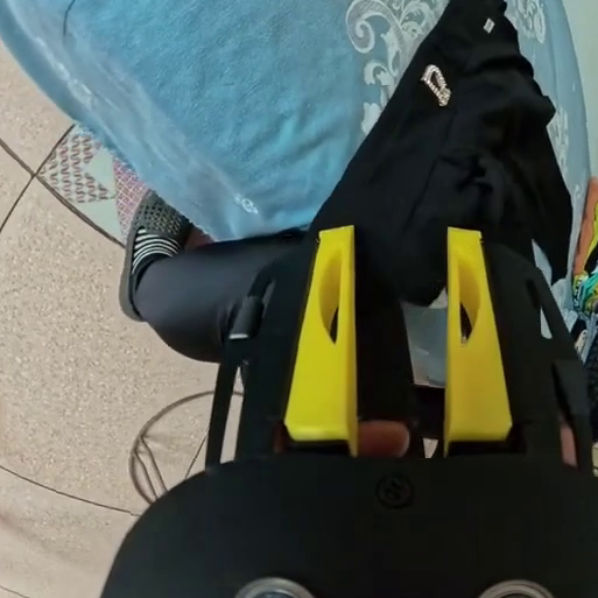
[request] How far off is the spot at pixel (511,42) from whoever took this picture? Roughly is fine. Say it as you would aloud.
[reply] twenty-nine centimetres
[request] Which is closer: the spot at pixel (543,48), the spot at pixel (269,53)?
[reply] the spot at pixel (269,53)
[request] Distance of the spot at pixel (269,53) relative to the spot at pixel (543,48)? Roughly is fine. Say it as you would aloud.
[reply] sixty-five centimetres
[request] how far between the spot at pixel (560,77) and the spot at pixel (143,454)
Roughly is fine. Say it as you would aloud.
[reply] one hundred thirty-five centimetres
